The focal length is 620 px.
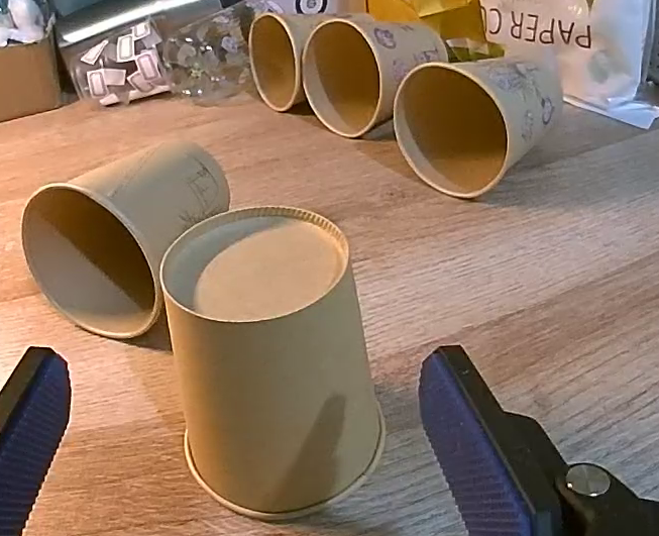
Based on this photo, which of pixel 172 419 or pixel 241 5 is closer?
pixel 172 419

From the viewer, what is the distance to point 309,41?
1.247ft

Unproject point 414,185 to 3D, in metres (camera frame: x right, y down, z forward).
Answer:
(0.047, -0.045, 0.339)

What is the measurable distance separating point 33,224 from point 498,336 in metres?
0.20

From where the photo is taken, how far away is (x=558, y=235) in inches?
11.39

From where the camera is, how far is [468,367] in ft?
0.37

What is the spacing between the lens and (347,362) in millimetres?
170

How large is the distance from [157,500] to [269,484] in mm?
43

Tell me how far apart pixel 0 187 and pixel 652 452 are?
15.72 inches

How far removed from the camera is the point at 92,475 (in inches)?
7.85

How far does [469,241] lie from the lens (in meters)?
0.29

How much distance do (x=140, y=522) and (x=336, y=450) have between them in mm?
69

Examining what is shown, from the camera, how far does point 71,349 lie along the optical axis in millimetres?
252

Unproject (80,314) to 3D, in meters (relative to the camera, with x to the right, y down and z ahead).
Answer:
(-0.111, 0.023, 0.265)

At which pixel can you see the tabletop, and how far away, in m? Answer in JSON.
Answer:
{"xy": [608, 337], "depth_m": 0.233}

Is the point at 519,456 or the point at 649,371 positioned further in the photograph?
the point at 649,371

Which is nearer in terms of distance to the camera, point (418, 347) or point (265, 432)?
point (265, 432)

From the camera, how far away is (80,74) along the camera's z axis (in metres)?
0.46
